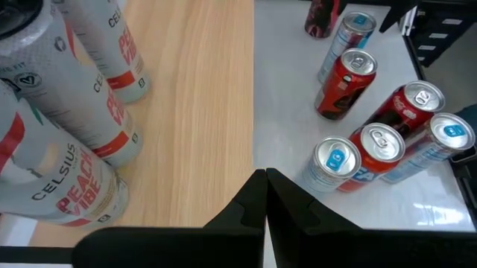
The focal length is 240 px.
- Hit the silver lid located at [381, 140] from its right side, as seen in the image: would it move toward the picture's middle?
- Yes
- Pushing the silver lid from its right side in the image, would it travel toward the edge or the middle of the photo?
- The middle
